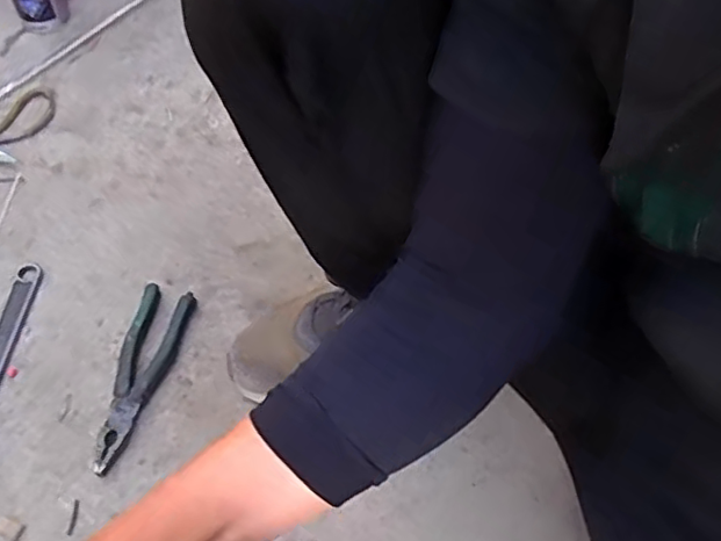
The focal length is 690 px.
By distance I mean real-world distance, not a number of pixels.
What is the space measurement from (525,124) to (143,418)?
484 mm

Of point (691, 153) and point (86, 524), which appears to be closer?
point (691, 153)

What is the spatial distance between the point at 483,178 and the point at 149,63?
28.46 inches

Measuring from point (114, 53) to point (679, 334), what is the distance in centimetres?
81.3

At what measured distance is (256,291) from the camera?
2.378 feet

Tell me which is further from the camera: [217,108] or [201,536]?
[217,108]

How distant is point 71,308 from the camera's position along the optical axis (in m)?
0.711

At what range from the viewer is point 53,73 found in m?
0.887

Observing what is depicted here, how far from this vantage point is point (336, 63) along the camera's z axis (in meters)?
0.309

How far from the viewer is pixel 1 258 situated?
734 millimetres

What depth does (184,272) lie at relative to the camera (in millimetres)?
738

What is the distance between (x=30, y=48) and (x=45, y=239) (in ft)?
1.044

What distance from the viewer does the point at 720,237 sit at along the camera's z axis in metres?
0.279

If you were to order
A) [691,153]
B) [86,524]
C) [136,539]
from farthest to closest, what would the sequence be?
[86,524]
[136,539]
[691,153]

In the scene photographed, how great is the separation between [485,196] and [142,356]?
456mm

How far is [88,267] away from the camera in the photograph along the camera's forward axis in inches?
29.07

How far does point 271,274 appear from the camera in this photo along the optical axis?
73.3cm

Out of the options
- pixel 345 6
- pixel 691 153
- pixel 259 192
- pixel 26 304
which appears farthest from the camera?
pixel 259 192

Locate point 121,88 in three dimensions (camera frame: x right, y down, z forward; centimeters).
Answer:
(-30.7, -23.3, 89.2)

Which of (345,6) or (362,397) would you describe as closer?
(345,6)

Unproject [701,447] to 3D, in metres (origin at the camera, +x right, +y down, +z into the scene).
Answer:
(0.182, 0.095, 0.367)

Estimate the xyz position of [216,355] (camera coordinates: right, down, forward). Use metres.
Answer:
(-0.143, 0.085, 0.690)

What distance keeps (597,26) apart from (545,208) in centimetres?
10.2
